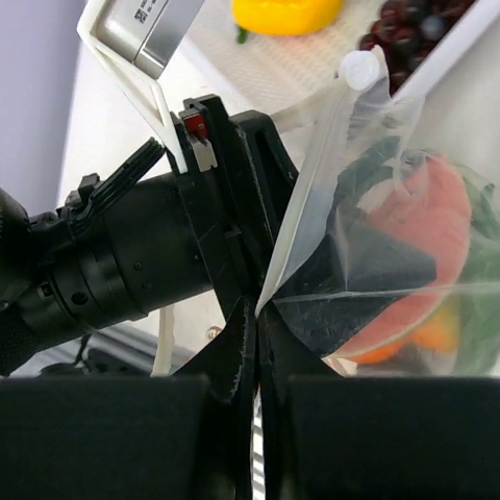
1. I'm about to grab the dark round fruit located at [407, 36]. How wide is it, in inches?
0.8in
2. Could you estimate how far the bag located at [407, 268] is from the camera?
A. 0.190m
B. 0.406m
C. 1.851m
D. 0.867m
A
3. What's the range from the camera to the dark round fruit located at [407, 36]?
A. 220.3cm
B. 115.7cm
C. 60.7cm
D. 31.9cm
D
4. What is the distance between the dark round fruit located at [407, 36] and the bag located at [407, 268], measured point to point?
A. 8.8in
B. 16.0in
A
